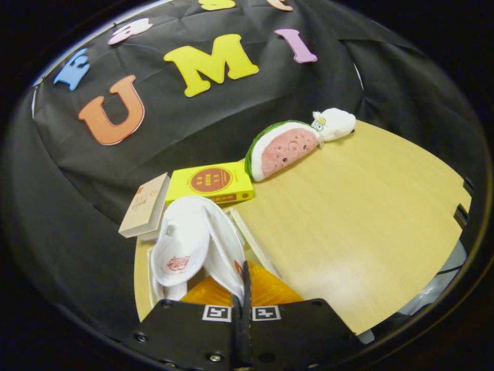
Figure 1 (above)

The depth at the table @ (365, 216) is 0.31 metres.
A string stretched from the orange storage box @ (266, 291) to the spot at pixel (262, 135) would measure 0.49 metres.
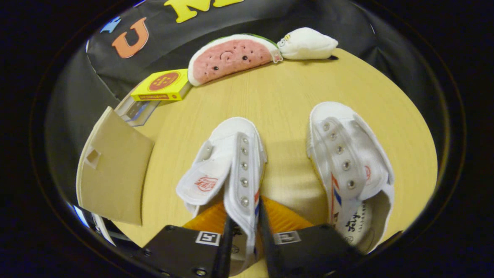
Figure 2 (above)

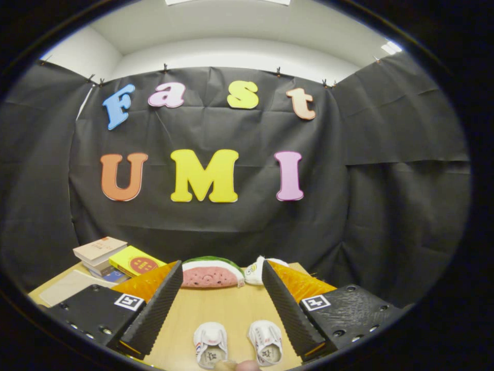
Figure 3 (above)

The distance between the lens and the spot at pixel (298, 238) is 0.89 metres.
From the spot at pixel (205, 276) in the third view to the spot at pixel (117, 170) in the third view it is 0.80 metres.
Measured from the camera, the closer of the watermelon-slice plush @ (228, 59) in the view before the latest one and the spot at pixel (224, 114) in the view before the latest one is the spot at pixel (224, 114) in the view before the latest one.
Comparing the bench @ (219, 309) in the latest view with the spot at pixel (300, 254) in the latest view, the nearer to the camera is the bench @ (219, 309) in the latest view.
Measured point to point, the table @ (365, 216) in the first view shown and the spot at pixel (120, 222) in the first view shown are 1.08 metres apart.
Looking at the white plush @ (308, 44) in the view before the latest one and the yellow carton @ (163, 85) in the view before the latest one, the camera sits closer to the white plush.
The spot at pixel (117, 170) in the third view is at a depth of 0.73 metres.
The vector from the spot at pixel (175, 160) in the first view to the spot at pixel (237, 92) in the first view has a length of 0.44 metres.
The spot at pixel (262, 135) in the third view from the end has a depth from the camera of 0.50 metres.
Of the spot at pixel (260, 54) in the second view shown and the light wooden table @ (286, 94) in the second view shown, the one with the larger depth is the spot at pixel (260, 54) in the second view shown.
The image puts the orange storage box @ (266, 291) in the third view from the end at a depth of 0.09 metres.
